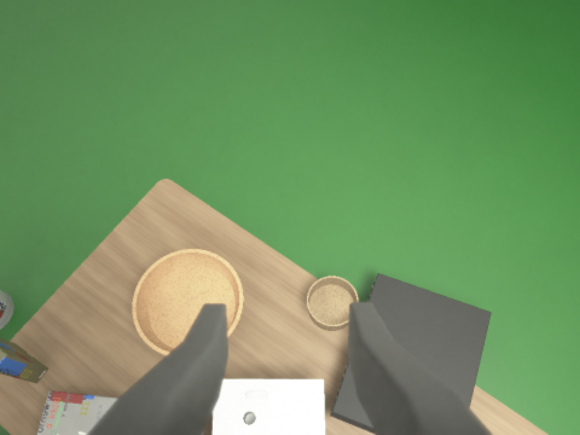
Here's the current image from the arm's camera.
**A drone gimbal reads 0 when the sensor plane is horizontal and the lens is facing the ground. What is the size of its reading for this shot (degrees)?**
25

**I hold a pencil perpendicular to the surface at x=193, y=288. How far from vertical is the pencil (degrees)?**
0

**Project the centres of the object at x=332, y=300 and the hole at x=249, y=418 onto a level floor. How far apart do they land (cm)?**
12.9

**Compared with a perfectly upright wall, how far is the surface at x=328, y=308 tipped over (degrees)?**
90

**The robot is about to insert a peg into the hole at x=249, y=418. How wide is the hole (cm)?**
1.1

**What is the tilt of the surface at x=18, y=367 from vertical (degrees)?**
0

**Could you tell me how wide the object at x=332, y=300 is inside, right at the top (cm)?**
4.6

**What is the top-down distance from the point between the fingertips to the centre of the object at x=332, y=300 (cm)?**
10.7

